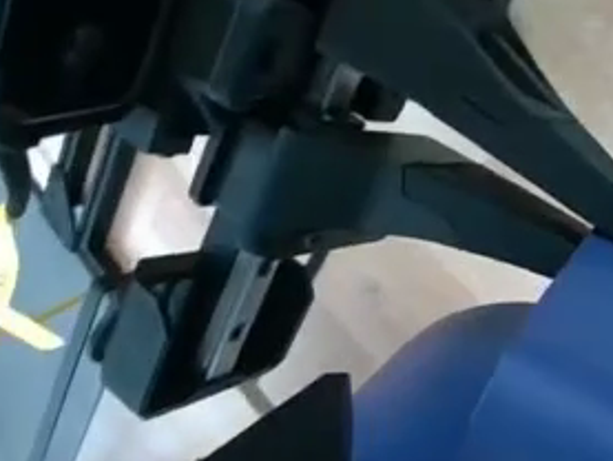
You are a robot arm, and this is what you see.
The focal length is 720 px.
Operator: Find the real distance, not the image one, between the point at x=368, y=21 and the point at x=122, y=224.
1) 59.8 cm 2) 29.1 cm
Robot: 1
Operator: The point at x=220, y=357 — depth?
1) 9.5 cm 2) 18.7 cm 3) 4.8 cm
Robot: 2
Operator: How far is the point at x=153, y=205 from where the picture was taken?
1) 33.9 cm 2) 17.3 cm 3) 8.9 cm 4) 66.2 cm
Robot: 4
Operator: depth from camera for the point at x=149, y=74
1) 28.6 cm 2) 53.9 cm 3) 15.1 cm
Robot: 3
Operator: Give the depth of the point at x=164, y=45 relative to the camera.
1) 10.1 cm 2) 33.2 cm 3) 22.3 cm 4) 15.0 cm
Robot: 4
